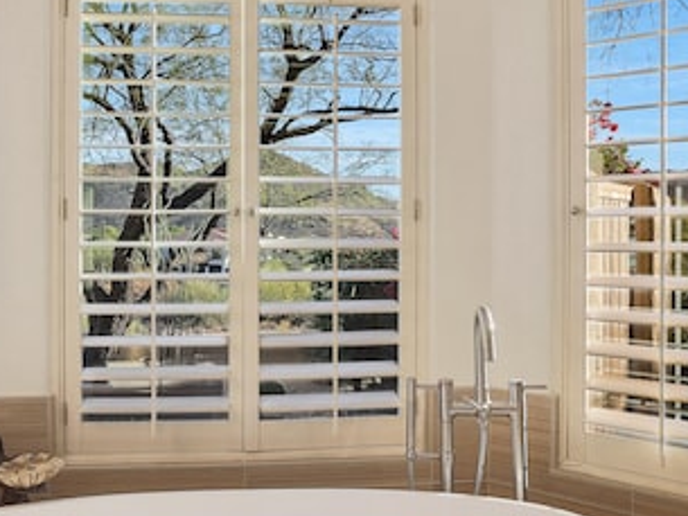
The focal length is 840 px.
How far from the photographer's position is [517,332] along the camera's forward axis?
9.31ft

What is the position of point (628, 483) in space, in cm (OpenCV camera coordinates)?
(84, 67, 262)

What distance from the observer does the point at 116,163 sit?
2642mm

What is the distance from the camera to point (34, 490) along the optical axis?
2.51m

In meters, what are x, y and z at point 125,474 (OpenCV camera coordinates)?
(-0.70, 0.69, 2.63)

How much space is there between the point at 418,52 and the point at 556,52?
438 millimetres

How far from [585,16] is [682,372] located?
3.70 feet

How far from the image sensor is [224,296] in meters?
2.71

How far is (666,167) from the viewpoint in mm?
2536

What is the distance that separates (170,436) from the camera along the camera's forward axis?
105 inches

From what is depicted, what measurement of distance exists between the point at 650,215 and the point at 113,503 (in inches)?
67.5

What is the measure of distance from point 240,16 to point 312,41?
25 cm

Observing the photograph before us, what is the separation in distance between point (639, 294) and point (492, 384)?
1.81ft

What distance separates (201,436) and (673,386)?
4.68 ft

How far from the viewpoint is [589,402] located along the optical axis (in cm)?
271

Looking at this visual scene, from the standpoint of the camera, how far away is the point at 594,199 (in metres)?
2.71

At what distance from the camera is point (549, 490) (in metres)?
2.77

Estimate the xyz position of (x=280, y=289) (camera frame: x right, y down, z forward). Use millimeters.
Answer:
(-211, 103, 2742)
